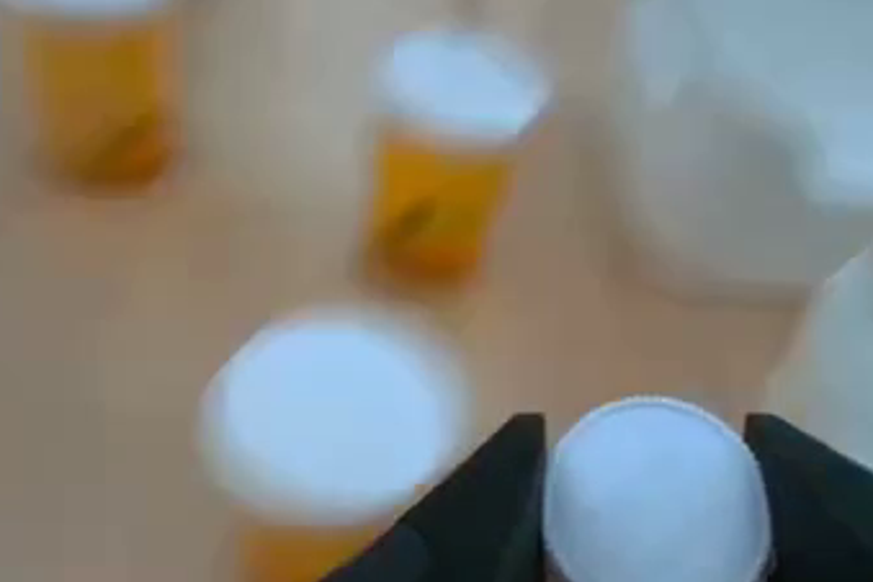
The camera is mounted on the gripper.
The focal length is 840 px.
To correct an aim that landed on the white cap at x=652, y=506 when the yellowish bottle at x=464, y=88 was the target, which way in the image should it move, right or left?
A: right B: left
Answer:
B
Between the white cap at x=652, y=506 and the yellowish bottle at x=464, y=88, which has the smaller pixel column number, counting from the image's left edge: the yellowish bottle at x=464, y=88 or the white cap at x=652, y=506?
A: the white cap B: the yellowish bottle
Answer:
B
